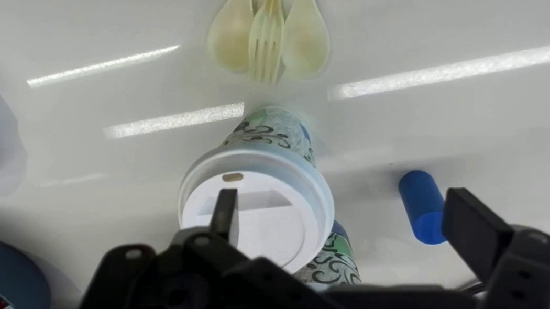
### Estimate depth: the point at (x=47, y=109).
33 cm.

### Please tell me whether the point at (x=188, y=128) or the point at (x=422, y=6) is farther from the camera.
The point at (x=188, y=128).

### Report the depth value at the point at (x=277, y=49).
28 cm.

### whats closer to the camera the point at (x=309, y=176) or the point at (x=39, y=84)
The point at (x=309, y=176).

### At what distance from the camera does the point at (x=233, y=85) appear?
31 cm.

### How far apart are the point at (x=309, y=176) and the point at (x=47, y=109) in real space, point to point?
26 cm.

